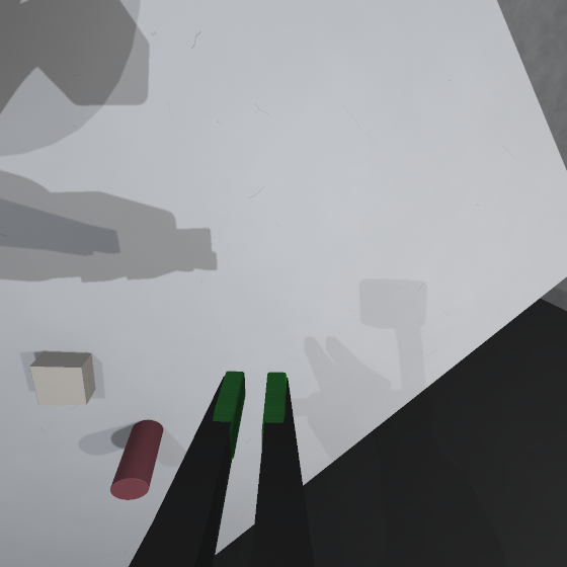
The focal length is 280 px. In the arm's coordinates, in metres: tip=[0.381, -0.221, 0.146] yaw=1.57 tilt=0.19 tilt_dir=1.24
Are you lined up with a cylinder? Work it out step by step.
Cylinder: pixel (138, 461)
Spot straight below the gripper: (244, 266)
Offset right in the picture: about -0.092 m
Offset up in the picture: about -0.148 m
Picture right, in the arm's axes = (cos(yaw), sin(yaw)) = (cos(1.57), sin(1.57)) = (0.001, 1.000)
Picture up, in the arm's axes = (-sin(yaw), cos(yaw)) = (-1.000, 0.001)
Move = offset right * picture right + offset up * picture up = -0.092 * (0.001, 1.000) + (-0.148) * (-1.000, 0.001) = (0.148, -0.092) m
Target = tip + move = (0.381, -0.221) + (0.148, -0.092) = (0.529, -0.313) m
Distance to move = sqrt(0.148^2 + (-0.092)^2) = 0.174 m
Lined up (within 0.02 m)? 0.174 >= 0.02, so no
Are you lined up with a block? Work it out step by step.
Block: pixel (63, 378)
Spot straight below the gripper: (244, 266)
Offset right in the picture: about -0.134 m
Offset up in the picture: about -0.074 m
Picture right, in the arm's axes = (cos(yaw), sin(yaw)) = (cos(1.57), sin(1.57)) = (0.001, 1.000)
Picture up, in the arm's axes = (-sin(yaw), cos(yaw)) = (-1.000, 0.001)
Move = offset right * picture right + offset up * picture up = -0.134 * (0.001, 1.000) + (-0.074) * (-1.000, 0.001) = (0.074, -0.134) m
Target = tip + move = (0.381, -0.221) + (0.074, -0.134) = (0.455, -0.355) m
Distance to move = sqrt(0.074^2 + (-0.134)^2) = 0.153 m
Lined up (within 0.02 m)? 0.153 >= 0.02, so no
